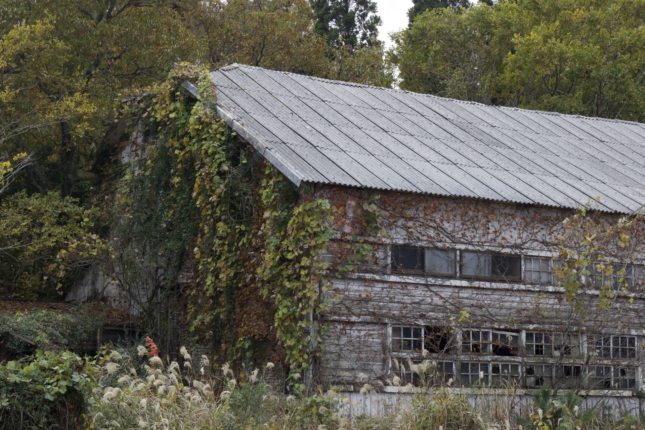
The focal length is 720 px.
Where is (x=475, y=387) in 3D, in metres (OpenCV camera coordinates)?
(2.18, 2.47, 10.22)

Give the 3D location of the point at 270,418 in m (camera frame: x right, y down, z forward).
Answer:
(-0.61, 2.39, 8.42)

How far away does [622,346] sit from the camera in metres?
12.3

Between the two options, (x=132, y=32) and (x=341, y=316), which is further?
(x=132, y=32)

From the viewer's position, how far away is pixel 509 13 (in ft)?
95.6

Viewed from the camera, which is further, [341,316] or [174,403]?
[341,316]

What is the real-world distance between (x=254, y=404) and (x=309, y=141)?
4671mm

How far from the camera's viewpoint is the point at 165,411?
25.4 ft

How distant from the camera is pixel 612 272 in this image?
34.9 feet

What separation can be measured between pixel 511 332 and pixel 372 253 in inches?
109

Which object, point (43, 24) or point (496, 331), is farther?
point (43, 24)

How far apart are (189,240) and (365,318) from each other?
3990 mm

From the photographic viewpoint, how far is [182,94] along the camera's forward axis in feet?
44.9

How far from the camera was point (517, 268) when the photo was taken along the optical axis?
11.8m

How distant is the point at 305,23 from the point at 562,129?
1405cm

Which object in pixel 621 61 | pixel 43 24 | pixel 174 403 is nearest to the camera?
pixel 174 403

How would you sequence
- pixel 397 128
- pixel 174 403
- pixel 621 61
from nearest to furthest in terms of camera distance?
pixel 174 403, pixel 397 128, pixel 621 61

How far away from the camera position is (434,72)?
2941 cm

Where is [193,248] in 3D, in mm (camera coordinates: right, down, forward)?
(-2339, 613, 12984)

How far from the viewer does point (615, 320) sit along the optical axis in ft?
38.0

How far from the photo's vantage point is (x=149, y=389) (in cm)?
843

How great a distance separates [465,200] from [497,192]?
1.84 ft

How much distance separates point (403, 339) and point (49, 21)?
521 inches
